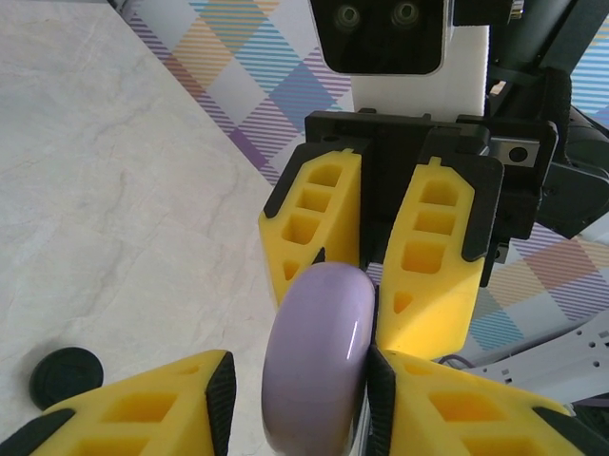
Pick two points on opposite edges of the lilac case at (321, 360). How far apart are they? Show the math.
Real span ≈ 2.2 cm
Endpoints: (266, 352), (366, 367)
Apparent span = √((366 − 266)² + (367 − 352)²) = 101 px
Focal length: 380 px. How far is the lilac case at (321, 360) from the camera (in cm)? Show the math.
Distance = focal length × real span / apparent span = 380 × 2.2 / 101 = 8.3 cm
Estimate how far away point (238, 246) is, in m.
0.522
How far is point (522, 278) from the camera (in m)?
0.706
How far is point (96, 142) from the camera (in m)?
0.434
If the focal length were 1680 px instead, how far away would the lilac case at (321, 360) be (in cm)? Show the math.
Distance = focal length × real span / apparent span = 1680 × 2.2 / 101 = 36.6 cm
